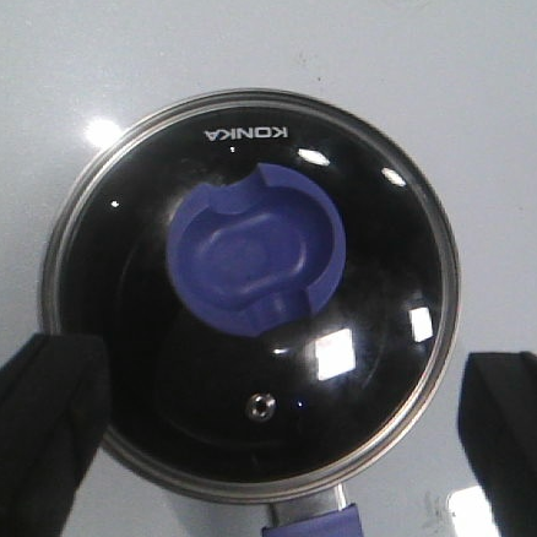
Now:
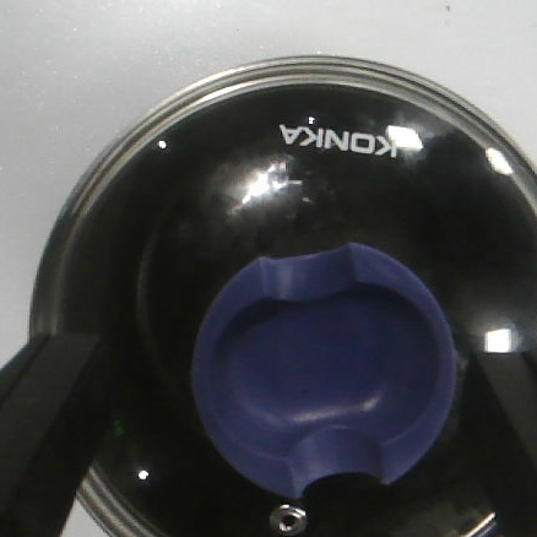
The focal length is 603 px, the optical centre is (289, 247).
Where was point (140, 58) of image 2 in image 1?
[96, 142]
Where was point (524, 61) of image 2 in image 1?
[380, 99]
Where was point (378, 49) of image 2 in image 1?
hidden
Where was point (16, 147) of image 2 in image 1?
[5, 223]
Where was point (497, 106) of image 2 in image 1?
hidden
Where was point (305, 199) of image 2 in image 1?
[228, 167]
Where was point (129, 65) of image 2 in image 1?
[88, 148]
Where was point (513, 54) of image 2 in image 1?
[371, 96]
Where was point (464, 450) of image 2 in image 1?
[375, 319]
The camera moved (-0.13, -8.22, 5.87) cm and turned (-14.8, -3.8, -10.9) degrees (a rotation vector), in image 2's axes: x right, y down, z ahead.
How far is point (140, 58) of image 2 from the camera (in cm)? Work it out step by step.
Same point in image 1: (96, 142)
Lens distortion: small
Without the rotation = (96, 142) rotated by (14.8, 3.8, 10.9) degrees = (164, -60)
Shift in y = -60 − 58 = -118 px
Pixels from centre = -60 − 247 = -307 px
Depth = (focal length × move down − pixels from centre × move ahead) / shift = (603 × (-8.22) − (-307) × 5.87) / (-118) = (-4956.66 − (-1802.09)) / (-118) = -3154.57 / (-118) = 26.7 cm
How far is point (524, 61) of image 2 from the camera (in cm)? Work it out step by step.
Same point in image 1: (380, 99)
Lens distortion: small
Without the rotation = (380, 99) rotated by (14.8, 3.8, 10.9) degrees = (478, -57)
Shift in y = -57 − 61 = -118 px
Pixels from centre = -57 − 247 = -304 px
Depth = (focal length × move down − pixels from centre × move ahead) / shift = (603 × (-8.22) − (-304) × 5.87) / (-118) = (-4956.66 − (-1784.48)) / (-118) = -3172.18 / (-118) = 26.9 cm
